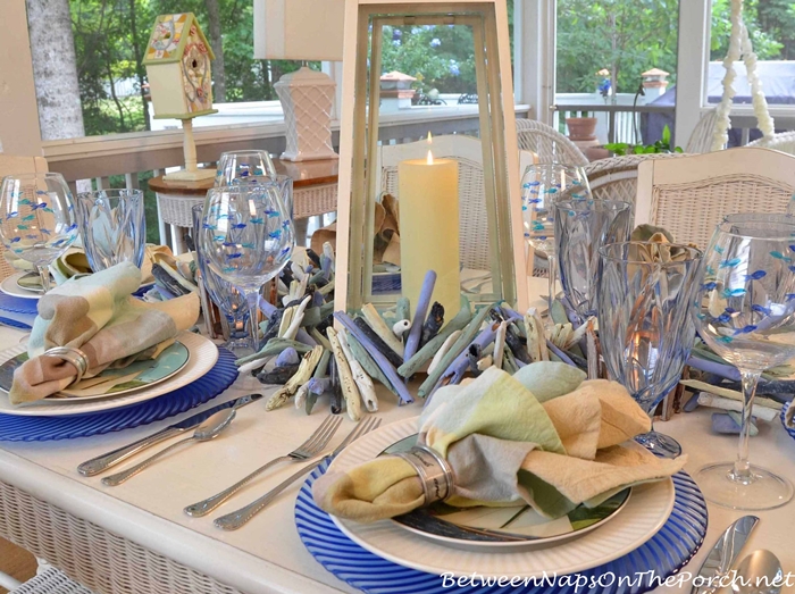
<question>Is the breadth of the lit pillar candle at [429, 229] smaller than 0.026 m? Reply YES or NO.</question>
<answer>NO</answer>
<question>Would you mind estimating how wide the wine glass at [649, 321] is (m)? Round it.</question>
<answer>0.09</answer>
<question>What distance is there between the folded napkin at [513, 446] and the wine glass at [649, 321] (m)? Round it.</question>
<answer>0.21</answer>
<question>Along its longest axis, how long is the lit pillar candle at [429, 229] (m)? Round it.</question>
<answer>0.19</answer>
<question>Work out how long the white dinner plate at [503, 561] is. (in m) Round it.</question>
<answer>0.25</answer>
